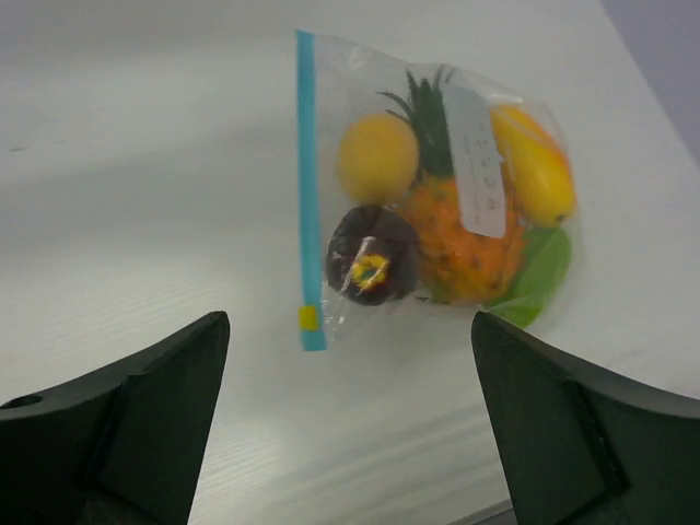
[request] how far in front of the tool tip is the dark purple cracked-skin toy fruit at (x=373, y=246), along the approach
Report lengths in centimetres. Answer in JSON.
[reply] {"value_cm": 12.7}
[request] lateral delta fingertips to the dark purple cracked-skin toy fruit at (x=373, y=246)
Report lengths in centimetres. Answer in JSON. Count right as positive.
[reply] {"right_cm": 1.6}
